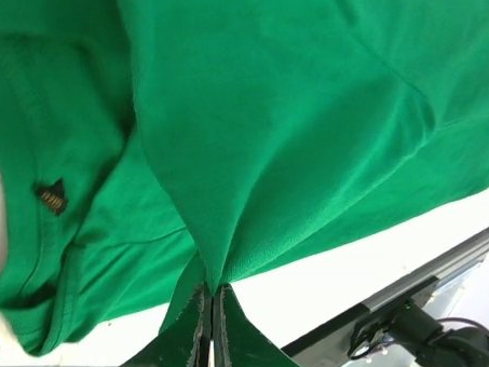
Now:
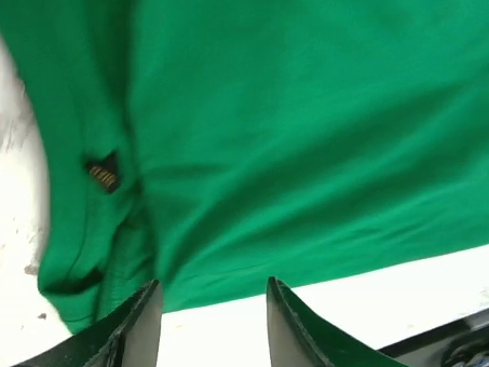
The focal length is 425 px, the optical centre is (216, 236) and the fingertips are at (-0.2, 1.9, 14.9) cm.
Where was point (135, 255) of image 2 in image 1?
[85, 271]
